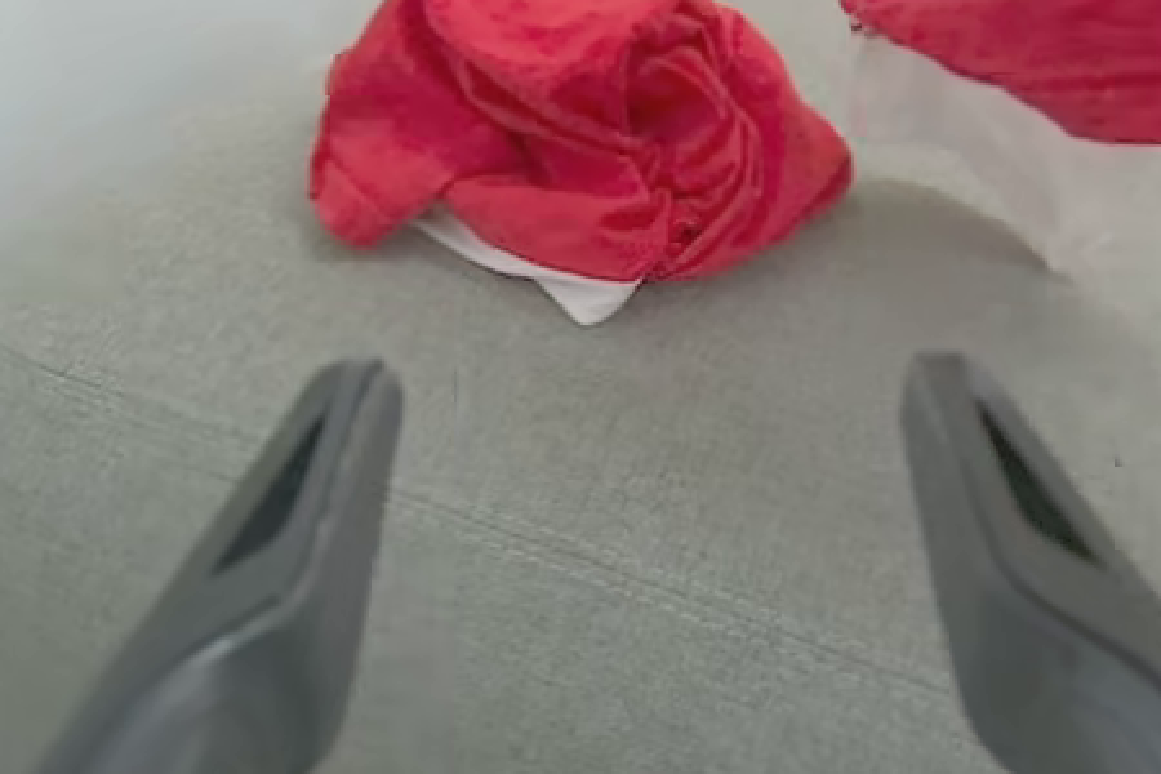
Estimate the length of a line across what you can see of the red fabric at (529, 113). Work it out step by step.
Physical span: about 19.4 cm
Endpoints: (329, 85), (848, 158)
Span in the image = sqrt((848 - 329)^2 + (158 - 85)^2) = 524 px
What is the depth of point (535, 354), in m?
0.41
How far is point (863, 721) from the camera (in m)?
0.34
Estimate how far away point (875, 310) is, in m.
0.44
